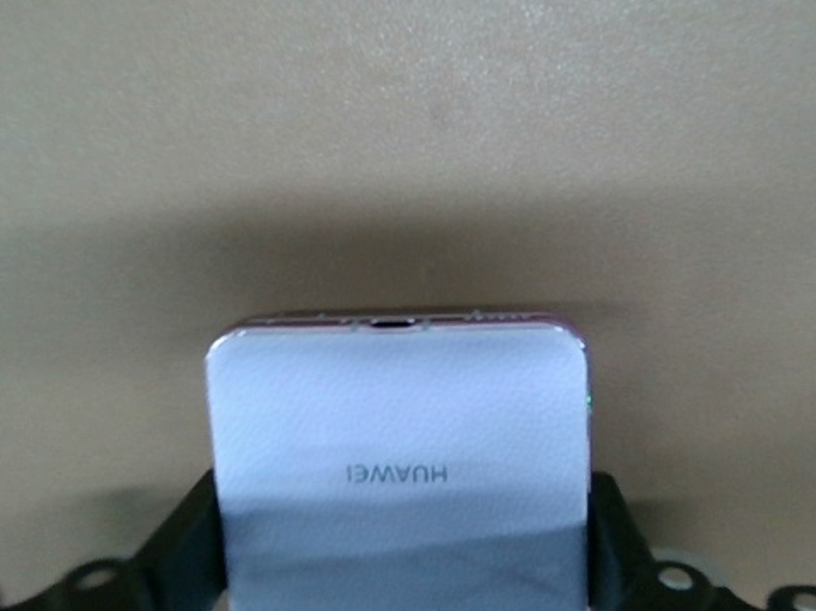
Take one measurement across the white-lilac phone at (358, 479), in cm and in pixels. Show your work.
True size: about 7.0 cm
Opposite edges: (217, 479), (588, 479)
Size in pixels = 588 - 217 = 371 px
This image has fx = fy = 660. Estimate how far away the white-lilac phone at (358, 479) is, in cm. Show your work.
Distance = focal length * true size / size in pixels = 660 * 7.0 / 371 = 12.5 cm
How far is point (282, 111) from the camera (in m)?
0.13
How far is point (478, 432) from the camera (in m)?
0.12
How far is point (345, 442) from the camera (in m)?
0.12
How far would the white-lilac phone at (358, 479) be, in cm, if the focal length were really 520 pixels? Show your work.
Distance = focal length * true size / size in pixels = 520 * 7.0 / 371 = 9.8 cm
